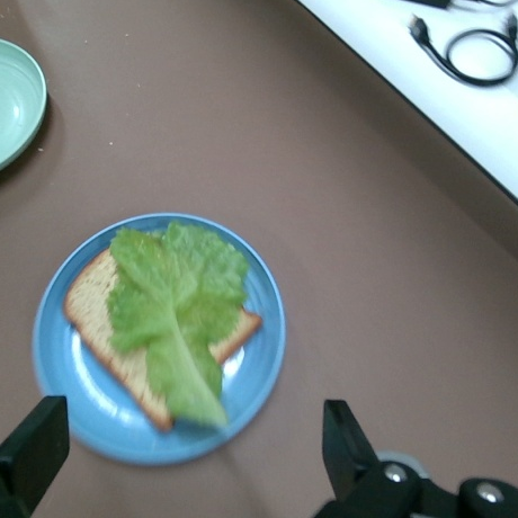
fingertip distance (the lettuce) - 163 mm
